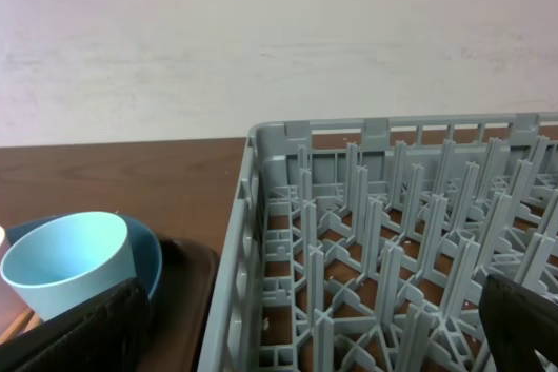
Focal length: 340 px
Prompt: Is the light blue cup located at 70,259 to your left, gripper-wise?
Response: Yes.

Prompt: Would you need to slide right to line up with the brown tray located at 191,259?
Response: No.

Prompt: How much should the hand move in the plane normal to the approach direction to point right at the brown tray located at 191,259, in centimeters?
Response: 11.8 left and 14.5 down

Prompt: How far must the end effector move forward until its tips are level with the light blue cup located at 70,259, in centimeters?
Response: 14.5

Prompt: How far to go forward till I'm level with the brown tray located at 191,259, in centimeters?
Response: 20.8

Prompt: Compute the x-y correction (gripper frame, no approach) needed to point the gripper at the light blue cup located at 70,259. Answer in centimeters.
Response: 18.9 left and 9.7 down

